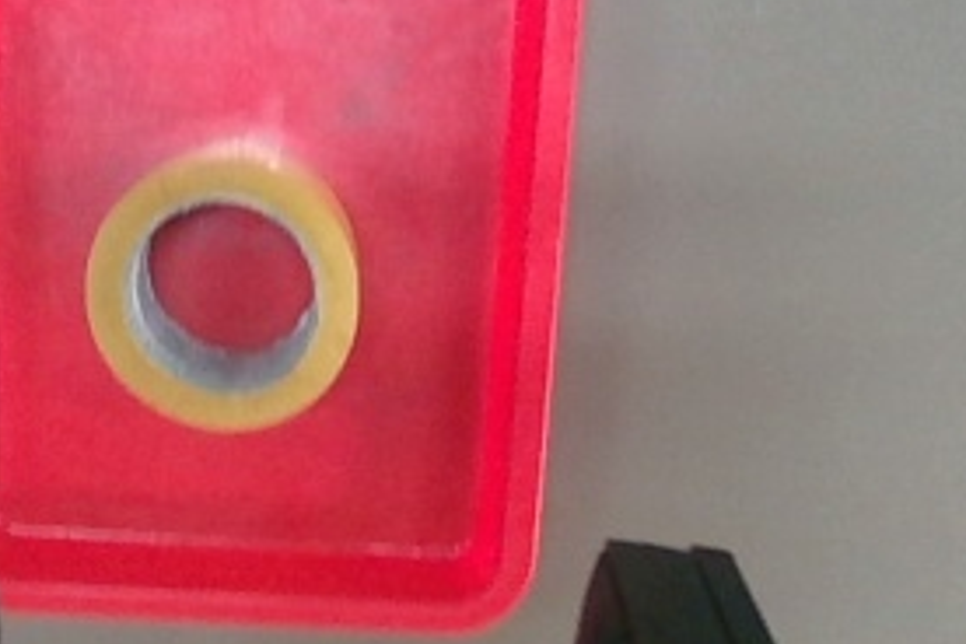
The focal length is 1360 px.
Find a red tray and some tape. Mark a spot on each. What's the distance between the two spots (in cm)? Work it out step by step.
Red tray: pixel (292, 22), depth ≈ 57.3 cm
Tape: pixel (215, 390), depth ≈ 55.2 cm
Offset in the image plane ≈ 15.4 cm
Depth offset = 57.3 − 55.2 = 2.1 cm
Straight-line distance = √(offset in the image plane² + depth offset²) = √(15.4² + 2.1²) = 15.5 cm
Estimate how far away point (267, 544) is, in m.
0.61
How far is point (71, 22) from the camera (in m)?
0.57
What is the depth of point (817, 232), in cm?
59.0
